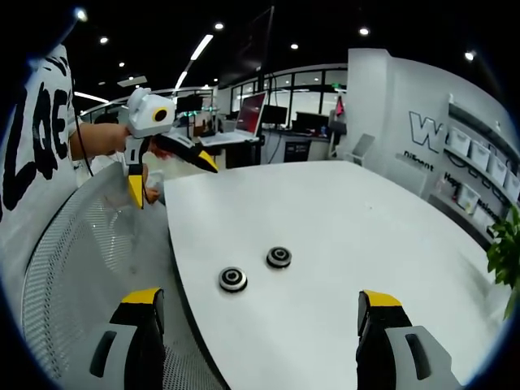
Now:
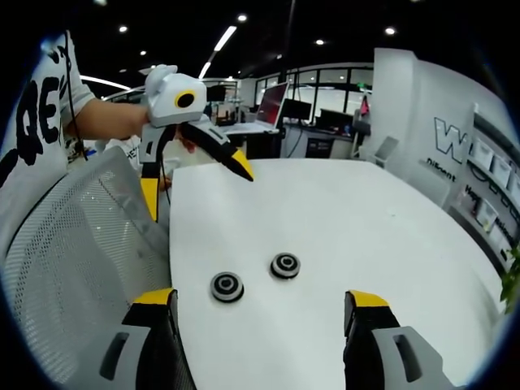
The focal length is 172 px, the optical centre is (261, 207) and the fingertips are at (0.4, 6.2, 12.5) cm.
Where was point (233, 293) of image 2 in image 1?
[239, 284]
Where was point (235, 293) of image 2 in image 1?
[240, 284]
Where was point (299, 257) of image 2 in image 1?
[290, 250]
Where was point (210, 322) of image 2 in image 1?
[222, 310]
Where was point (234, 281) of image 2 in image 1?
[238, 274]
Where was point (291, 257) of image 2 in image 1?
[283, 249]
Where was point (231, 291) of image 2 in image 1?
[237, 282]
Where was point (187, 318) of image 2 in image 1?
[200, 309]
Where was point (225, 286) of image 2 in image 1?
[231, 278]
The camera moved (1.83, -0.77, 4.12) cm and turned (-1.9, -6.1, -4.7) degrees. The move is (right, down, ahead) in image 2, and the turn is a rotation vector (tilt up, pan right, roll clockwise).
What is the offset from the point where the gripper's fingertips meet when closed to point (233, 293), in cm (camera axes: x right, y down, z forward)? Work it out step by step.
Match in image 1: (239, 284)
Lens distortion: small
Without the rotation = (239, 284) rotated by (1.9, 6.1, 4.7) degrees = (252, 275)
Disparity in x = 252 - 233 = 19 px
Pixels from centre = 252 - 261 = -9 px
Depth = (focal length * move right - pixels from centre * move ahead) / disparity = (172 * 1.83 - (-9) * 4.12) / 19 = (314.76 - (-37.08)) / 19 = 351.84 / 19 = 18.5 cm
Right of the camera ≈ -3.3 cm
Down from the camera ≈ 10.3 cm
From the fingertips = (right, down, depth) - fingertips = (-3.3, 10.3, 18.5) - (0.4, 6.2, 12.5) = (-3.7, 4.1, 6.0) cm
Between the fingers? no
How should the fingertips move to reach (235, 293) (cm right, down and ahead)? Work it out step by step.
Match in image 1: (240, 284)
Lens distortion: too large to triangulate
Depth ≈ 19.3 cm
Right of the camera ≈ -3.2 cm
Down from the camera ≈ 10.7 cm
From the fingertips = (right, down, depth) - fingertips = (-3.2, 10.7, 19.3) - (0.4, 6.2, 12.5) = (-3.6, 4.5, 6.8) cm
Between the fingers? no
